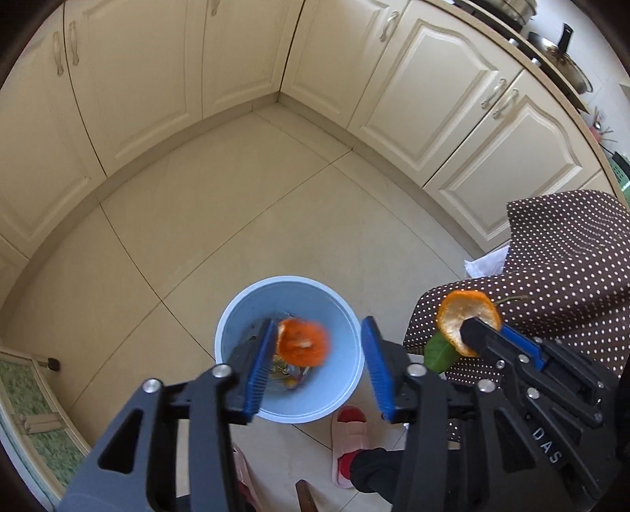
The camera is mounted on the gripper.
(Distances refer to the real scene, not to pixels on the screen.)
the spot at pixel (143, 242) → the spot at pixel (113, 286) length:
6.5 in
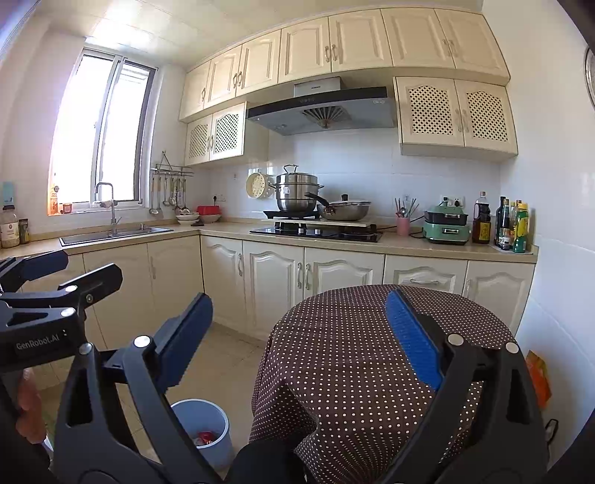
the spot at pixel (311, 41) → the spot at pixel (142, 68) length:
63.5 in
